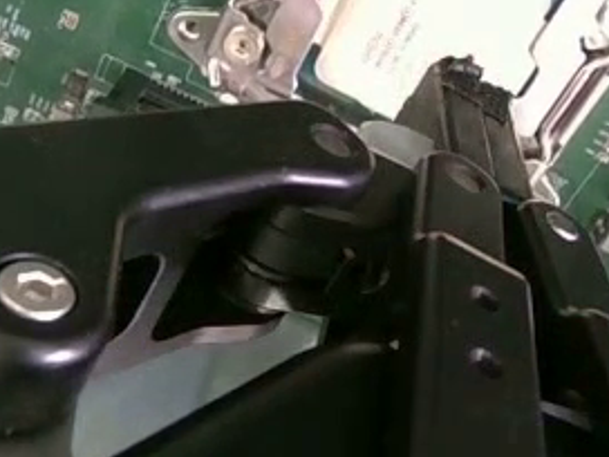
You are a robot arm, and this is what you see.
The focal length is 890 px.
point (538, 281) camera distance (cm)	11.0
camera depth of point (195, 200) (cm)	9.5
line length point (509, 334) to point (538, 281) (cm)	2.4
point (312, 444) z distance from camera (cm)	7.6
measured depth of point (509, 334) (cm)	8.9
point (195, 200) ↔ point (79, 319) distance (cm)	2.4
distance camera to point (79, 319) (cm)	7.4
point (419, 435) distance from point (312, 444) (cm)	1.0
